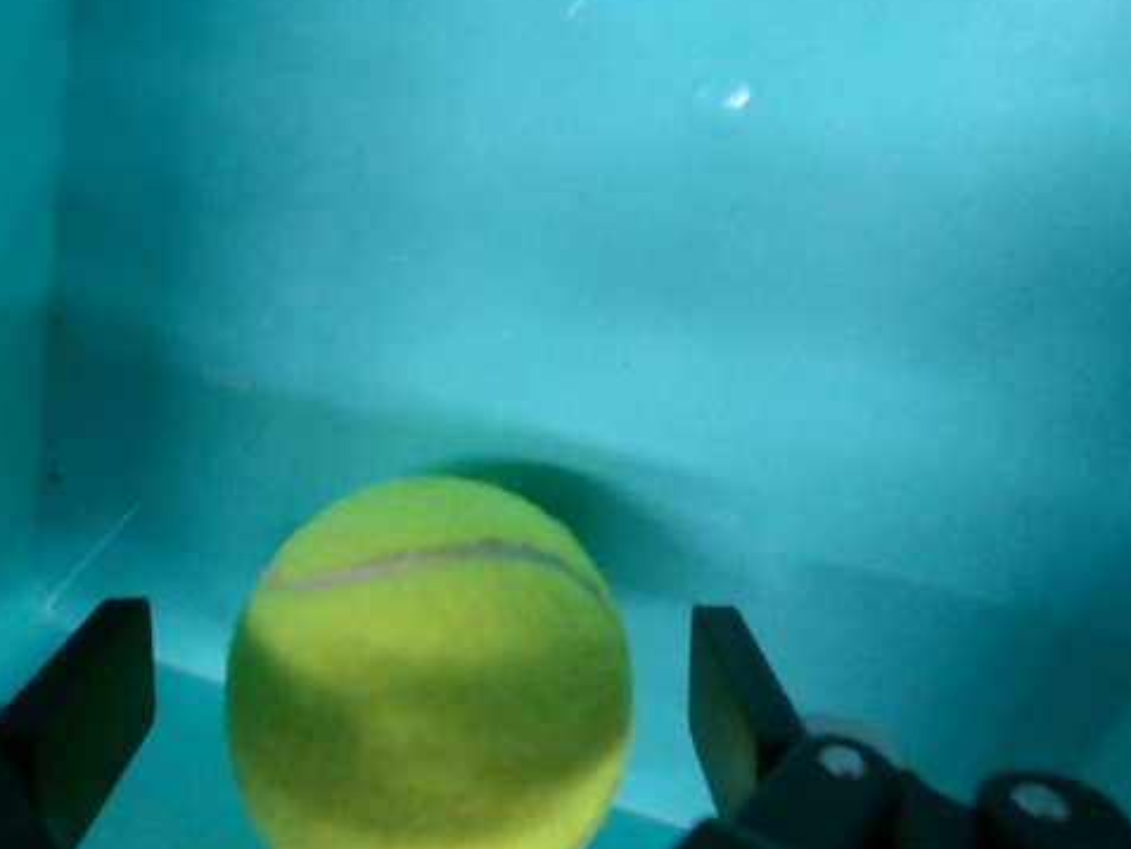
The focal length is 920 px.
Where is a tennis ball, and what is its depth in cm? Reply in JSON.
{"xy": [427, 679], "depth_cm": 12.8}
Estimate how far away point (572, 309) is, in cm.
16.1
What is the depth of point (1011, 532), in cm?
16.3
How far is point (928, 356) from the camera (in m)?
0.154
